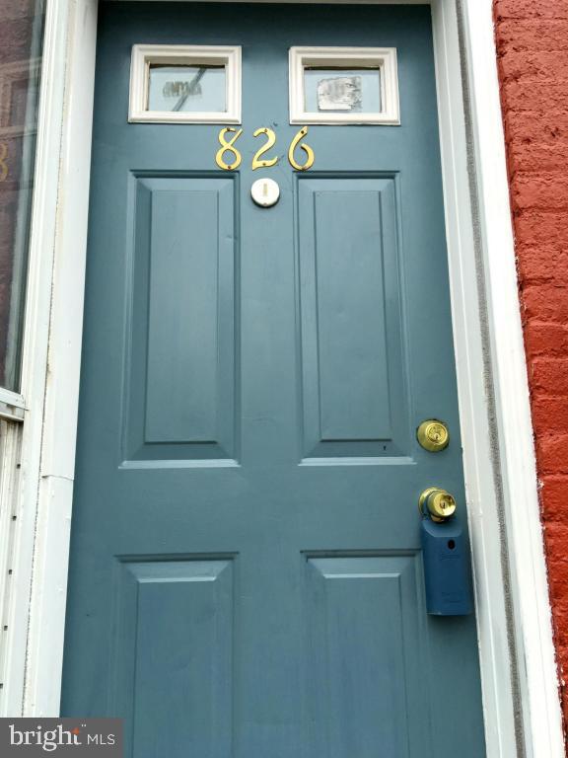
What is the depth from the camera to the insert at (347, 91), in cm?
147.4
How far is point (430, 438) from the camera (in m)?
1.28
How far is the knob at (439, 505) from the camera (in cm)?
124.4
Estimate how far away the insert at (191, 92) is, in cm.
146.1
